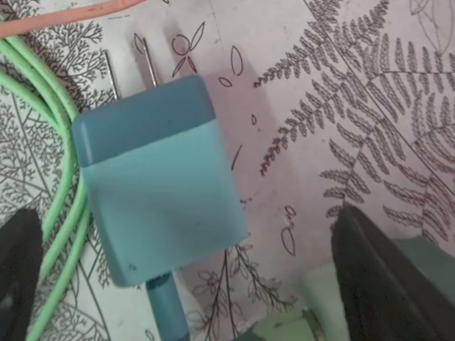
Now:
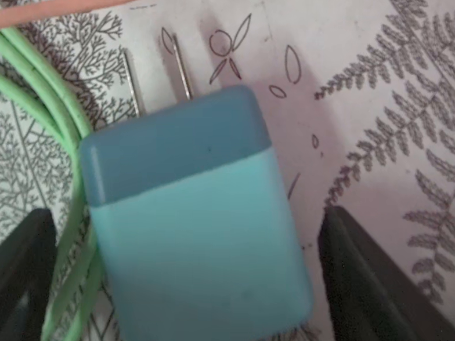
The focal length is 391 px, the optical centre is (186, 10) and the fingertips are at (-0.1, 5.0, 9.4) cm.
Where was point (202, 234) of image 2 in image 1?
[165, 182]
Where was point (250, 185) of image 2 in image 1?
[201, 146]
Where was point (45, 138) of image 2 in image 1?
[40, 123]
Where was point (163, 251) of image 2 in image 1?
[136, 196]
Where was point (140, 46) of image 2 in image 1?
[117, 48]
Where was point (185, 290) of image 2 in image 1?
[153, 224]
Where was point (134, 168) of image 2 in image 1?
[114, 136]
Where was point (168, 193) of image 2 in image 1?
[139, 154]
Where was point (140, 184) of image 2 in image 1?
[119, 148]
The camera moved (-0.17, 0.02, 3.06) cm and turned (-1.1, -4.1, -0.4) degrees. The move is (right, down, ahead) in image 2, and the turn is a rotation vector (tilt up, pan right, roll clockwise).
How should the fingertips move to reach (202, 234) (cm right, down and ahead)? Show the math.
Match in image 1: (165, 182)
Lens distortion: small
Corrected for the turn = (165, 182) rotated by (1.1, 4.1, 0.4) degrees = (192, 173)
Disparity in y = 173 - 234 = -61 px
Pixels from centre = 173 - 10 = 163 px
Depth = (focal length · move down - pixels from centre · move ahead) / disparity = (391 · 0.02 - 163 · 3.06) / (-61) = (7.82 - 498.78) / (-61) = -490.96 / (-61) = 8.0 cm
Right of the camera ≈ 0.3 cm
Down from the camera ≈ 4.3 cm
Offset = (right, down, depth) - fingertips = (0.3, 4.3, 8.0) - (-0.1, 5.0, 9.4) = (0.4, -0.7, -1.4) cm
Between the fingers? maybe
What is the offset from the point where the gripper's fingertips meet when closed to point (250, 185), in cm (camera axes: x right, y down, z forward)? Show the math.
Match in image 1: (201, 146)
Lens distortion: small
Corrected for the turn = (201, 146) rotated by (1.1, 4.1, 0.4) degrees = (228, 139)
Disparity in y = 139 - 185 = -46 px
Pixels from centre = 139 - 10 = 129 px
Depth = (focal length · move down - pixels from centre · move ahead) / disparity = (391 · 0.02 - 129 · 3.06) / (-46) = (7.82 - 394.74) / (-46) = -386.92 / (-46) = 8.4 cm
Right of the camera ≈ 1.4 cm
Down from the camera ≈ 3.5 cm
Offset = (right, down, depth) - fingertips = (1.4, 3.5, 8.4) - (-0.1, 5.0, 9.4) = (1.5, -1.5, -1.0) cm
Between the fingers? no
